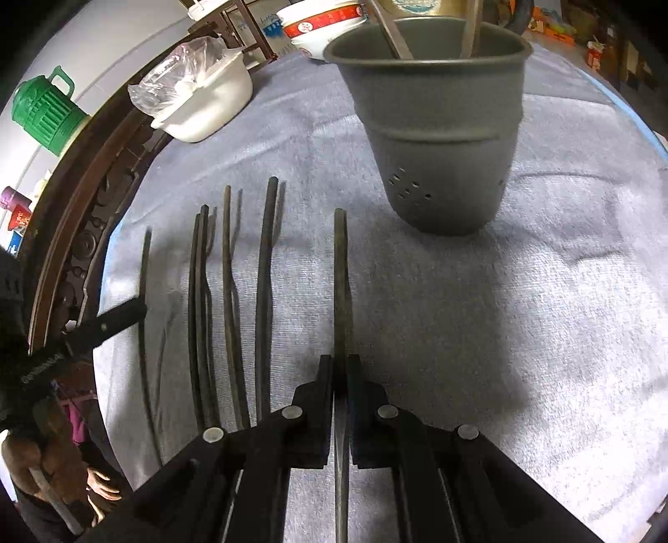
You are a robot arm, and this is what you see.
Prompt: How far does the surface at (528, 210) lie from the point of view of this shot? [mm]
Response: 115 millimeters.

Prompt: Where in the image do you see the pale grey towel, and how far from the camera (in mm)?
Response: (501, 292), 110 millimeters

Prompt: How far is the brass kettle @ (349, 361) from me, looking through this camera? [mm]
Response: Brass kettle not found.

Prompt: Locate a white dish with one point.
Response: (208, 109)

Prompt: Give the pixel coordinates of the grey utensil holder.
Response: (434, 133)

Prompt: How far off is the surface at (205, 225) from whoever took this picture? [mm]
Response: 205 millimeters.

